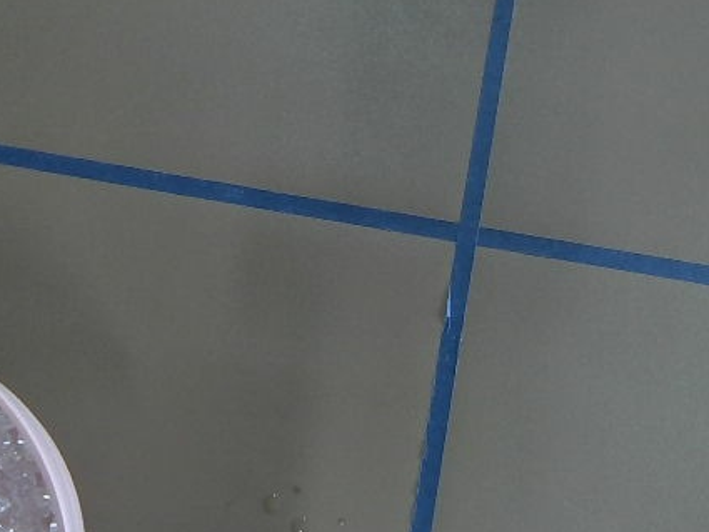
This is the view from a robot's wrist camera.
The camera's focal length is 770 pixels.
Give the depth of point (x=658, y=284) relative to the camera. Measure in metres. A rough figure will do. 0.39 metres
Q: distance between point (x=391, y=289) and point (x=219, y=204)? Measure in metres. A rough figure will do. 0.10 metres
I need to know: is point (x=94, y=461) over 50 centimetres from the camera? no
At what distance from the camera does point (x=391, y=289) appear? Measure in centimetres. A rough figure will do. 39 centimetres
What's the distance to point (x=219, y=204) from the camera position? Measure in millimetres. 397 millimetres
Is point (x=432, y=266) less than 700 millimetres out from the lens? yes
